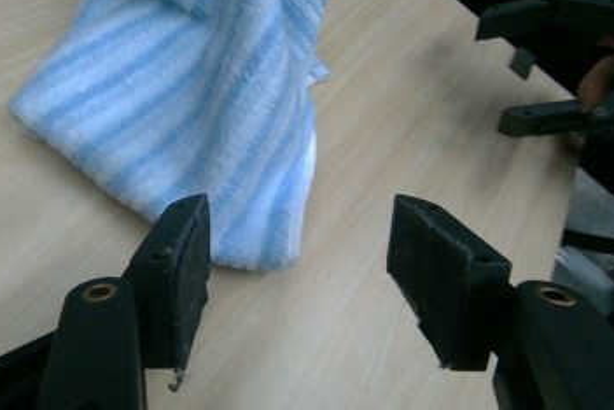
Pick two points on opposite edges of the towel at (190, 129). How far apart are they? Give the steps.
True size ≈ 13.1 cm
Endpoints: (25, 129), (313, 129)
Apparent size = 313 - 25 = 288 px
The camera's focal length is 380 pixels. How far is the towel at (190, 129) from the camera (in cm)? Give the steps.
Distance = focal length * true size / apparent size = 380 * 13.1 / 288 = 17.3 cm
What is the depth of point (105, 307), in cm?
6.4
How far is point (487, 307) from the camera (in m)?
0.071
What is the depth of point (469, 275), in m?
0.070
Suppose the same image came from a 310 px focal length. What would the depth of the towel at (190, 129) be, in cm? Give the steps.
Distance = focal length * true size / apparent size = 310 * 13.1 / 288 = 14.1 cm
